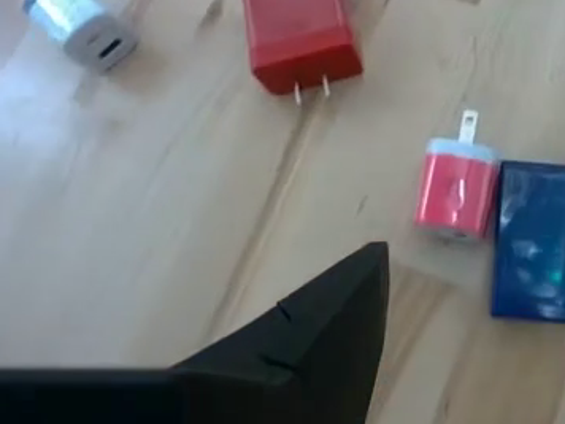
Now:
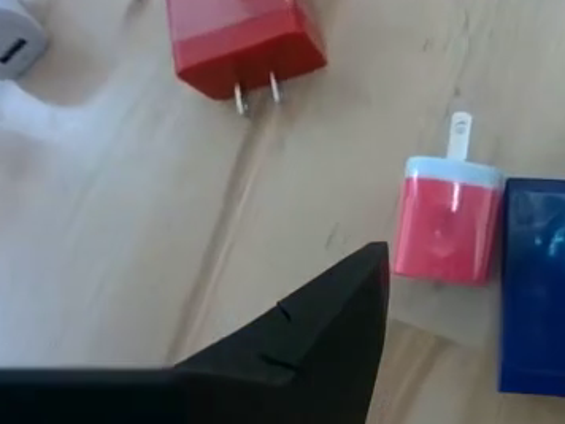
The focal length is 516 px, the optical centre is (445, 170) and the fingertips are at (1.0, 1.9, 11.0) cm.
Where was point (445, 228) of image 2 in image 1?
[455, 193]
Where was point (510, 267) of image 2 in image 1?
[502, 227]
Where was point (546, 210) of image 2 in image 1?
[531, 185]
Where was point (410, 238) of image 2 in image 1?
[428, 200]
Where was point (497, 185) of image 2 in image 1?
[495, 163]
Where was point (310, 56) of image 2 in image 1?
[353, 64]
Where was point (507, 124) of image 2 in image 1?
[503, 122]
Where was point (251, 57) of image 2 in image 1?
[308, 63]
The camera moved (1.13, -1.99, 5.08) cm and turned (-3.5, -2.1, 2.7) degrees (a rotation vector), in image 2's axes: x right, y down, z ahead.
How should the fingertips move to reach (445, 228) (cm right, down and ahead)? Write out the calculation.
In image 1: (455, 193)
Lens distortion: small
Without the rotation = (455, 193) rotated by (3.5, 2.1, -2.7) degrees = (474, 161)
Parallax in y = 161 - 228 = -67 px
Pixels from centre = 161 - 170 = -9 px
Depth = (focal length * move down - pixels from centre * move ahead) / parallax = (516 * (-1.99) - (-9) * 5.08) / (-67) = (-1026.84 - (-45.72)) / (-67) = -981.12 / (-67) = 14.6 cm
Right of the camera = (x - centre x) * depth / focal length = (445 - 445) * 14.6 / 516 = 0.0 cm
Down from the camera = (y - centre y) * depth / focal length = (228 - 170) * 14.6 / 516 = 1.6 cm
Offset = (right, down, depth) - fingertips = (0.0, 1.6, 14.6) - (1.0, 1.9, 11.0) = (-1.0, -0.3, 3.6) cm
If I closed now, would that point be between the fingertips? no
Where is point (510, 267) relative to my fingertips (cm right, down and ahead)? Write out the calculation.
In image 1: (502, 227)
Lens distortion: small
Without the rotation = (502, 227) rotated by (3.5, 2.1, -2.7) degrees = (523, 192)
Parallax in y = 192 - 267 = -75 px
Pixels from centre = 192 - 170 = 22 px
Depth = (focal length * move down - pixels from centre * move ahead) / parallax = (516 * (-1.99) - 22 * 5.08) / (-75) = (-1026.84 - 111.76) / (-75) = -1138.6 / (-75) = 15.2 cm
Right of the camera = (x - centre x) * depth / focal length = (510 - 445) * 15.2 / 516 = 1.9 cm
Down from the camera = (y - centre y) * depth / focal length = (267 - 170) * 15.2 / 516 = 2.9 cm
Offset = (right, down, depth) - fingertips = (1.9, 2.9, 15.2) - (1.0, 1.9, 11.0) = (0.9, 1.0, 4.2) cm
If I closed now, would that point be between the fingertips? no
